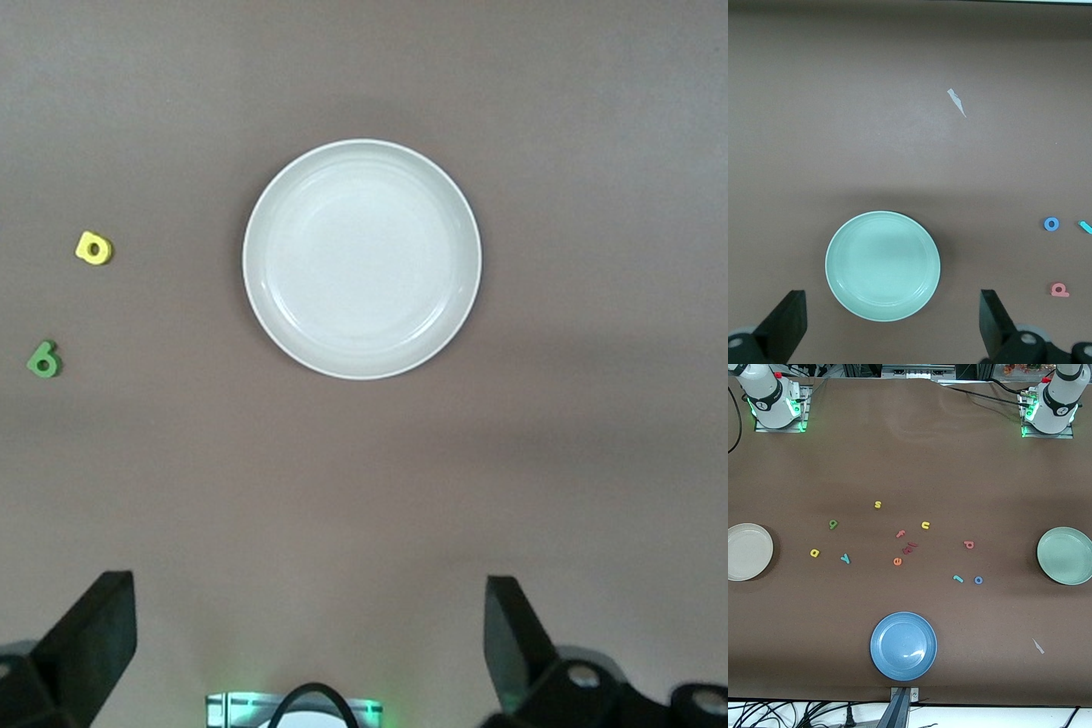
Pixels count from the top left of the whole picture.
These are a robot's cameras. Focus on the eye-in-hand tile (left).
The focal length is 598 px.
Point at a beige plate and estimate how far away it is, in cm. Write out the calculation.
Position in the image: (362, 259)
Edges: (362, 140), (362, 379)
Span in the image = 379 − 140 = 239 px
Actual span ≈ 19.9 cm
Distance from the camera = focal length × actual span ÷ span in the image = 598 × 19.9 ÷ 239 = 49.8 cm
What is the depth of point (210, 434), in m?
0.57
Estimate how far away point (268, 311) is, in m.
0.51
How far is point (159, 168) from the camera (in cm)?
49.4
